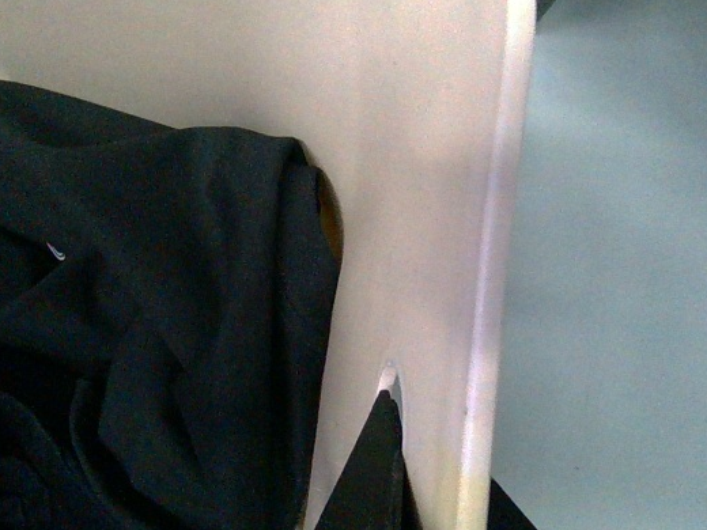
1. i need the depth for the spot at (226,345)
Use inches. Return JSON.
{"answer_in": 7.0}
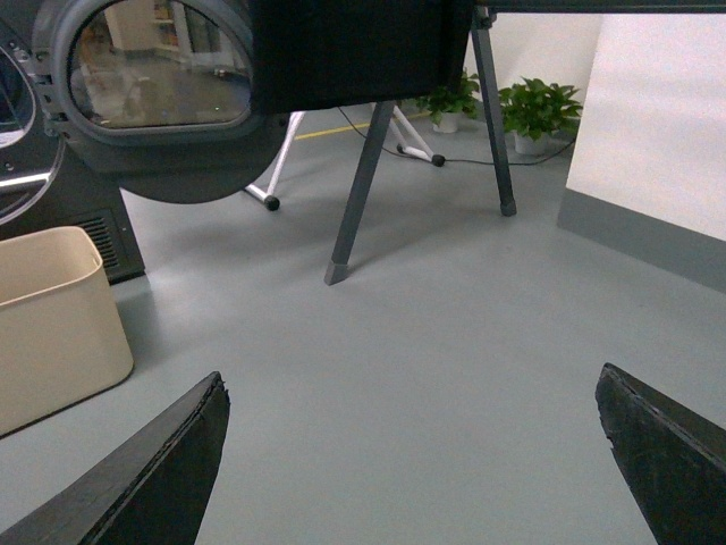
2. i need the depth for the spot at (103,210)
Use inches. Return JSON.
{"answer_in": 40.1}
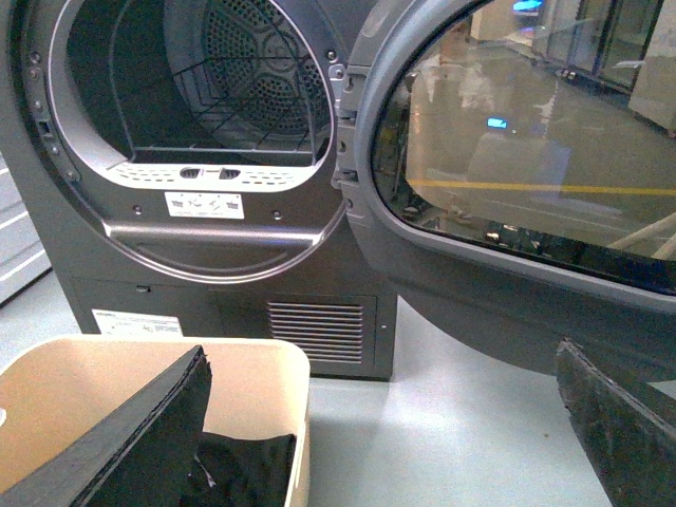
3. i need the depth for the spot at (96,170)
Use inches. Return JSON.
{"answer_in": 24.2}
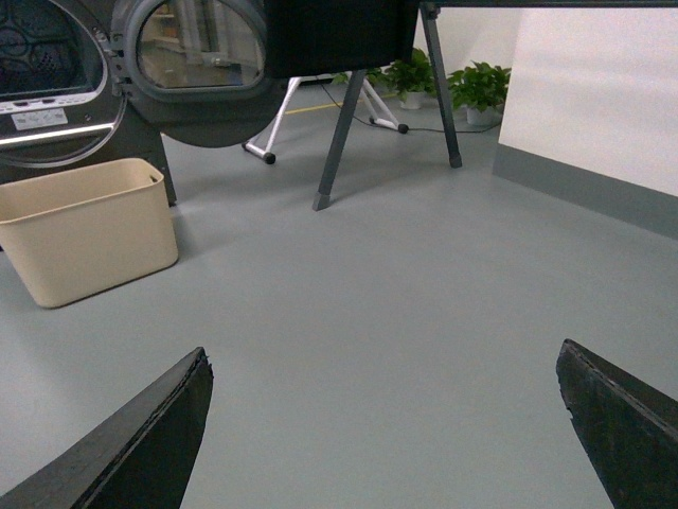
4. i need the depth for the spot at (652,424)
Use inches. Return JSON.
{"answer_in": 2.8}
